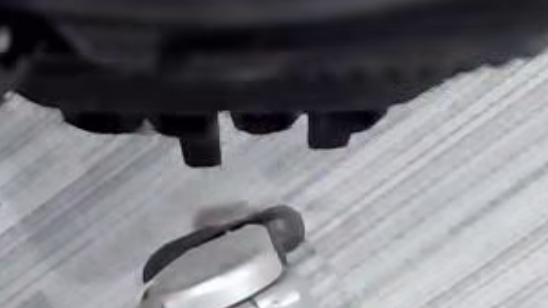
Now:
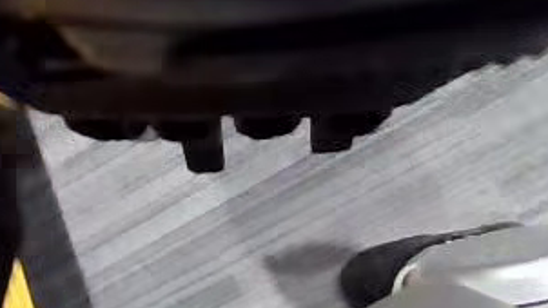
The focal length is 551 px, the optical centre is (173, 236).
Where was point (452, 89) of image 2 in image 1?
hidden
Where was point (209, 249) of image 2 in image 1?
[13, 269]
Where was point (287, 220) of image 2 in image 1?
[82, 230]
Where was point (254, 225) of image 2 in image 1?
[53, 240]
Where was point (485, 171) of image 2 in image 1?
[238, 164]
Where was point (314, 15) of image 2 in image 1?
on the gripper
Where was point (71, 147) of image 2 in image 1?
out of view
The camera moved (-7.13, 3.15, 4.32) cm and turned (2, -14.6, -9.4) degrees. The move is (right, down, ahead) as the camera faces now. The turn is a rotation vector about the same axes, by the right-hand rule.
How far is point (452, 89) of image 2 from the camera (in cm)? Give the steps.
Match in image 1: hidden, so can't triangulate
Depth ≈ 58.8 cm
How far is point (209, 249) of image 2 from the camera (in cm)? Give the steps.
Match in image 1: (13, 269)
Lens distortion: small
Without the rotation = (13, 269) rotated by (-2, 14.6, 9.4) degrees = (152, 272)
Disparity in x = 152 - 209 = -57 px
Pixels from centre = 152 - 173 = -21 px
Depth = (focal length * move right - pixels from centre * move ahead) / disparity = (551 * (-7.13) - (-21) * 4.32) / (-57) = (-3928.63 - (-90.72)) / (-57) = -3837.91 / (-57) = 67.3 cm
